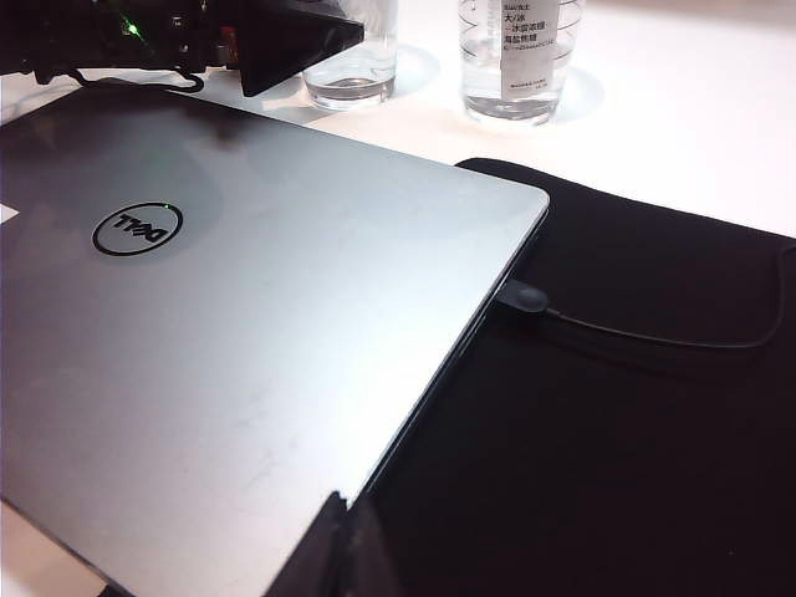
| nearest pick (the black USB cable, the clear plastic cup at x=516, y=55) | The black USB cable. |
